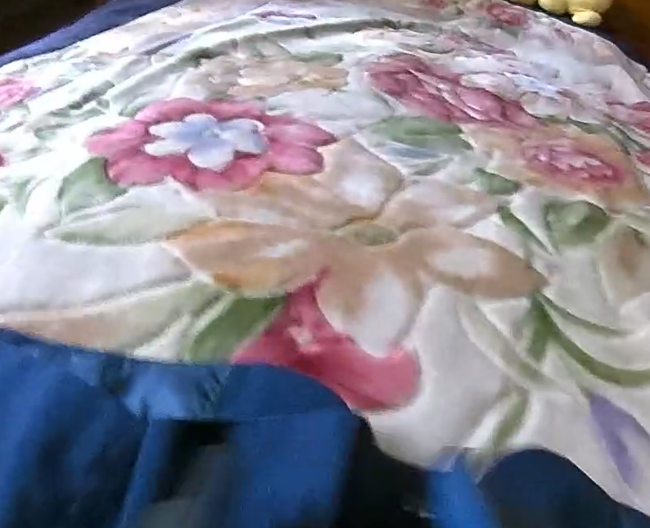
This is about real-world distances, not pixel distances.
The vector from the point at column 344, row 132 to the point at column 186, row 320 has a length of 25.5 cm.
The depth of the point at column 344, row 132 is 44.1 cm.
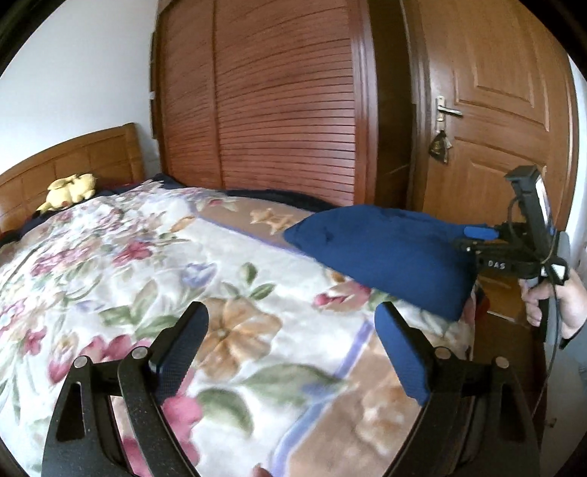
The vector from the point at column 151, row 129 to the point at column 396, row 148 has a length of 177.7 cm.
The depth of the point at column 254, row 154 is 81.9 cm.
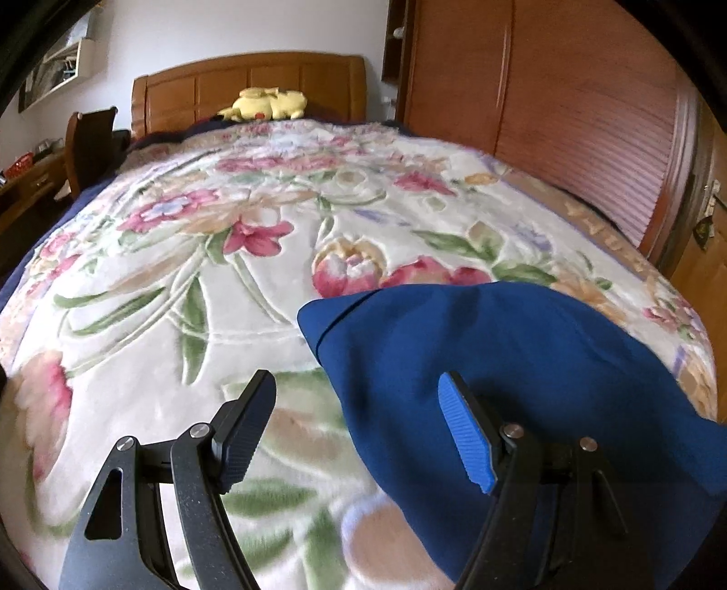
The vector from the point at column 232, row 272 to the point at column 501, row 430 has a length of 26.8 cm.
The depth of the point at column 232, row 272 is 26.6 cm.
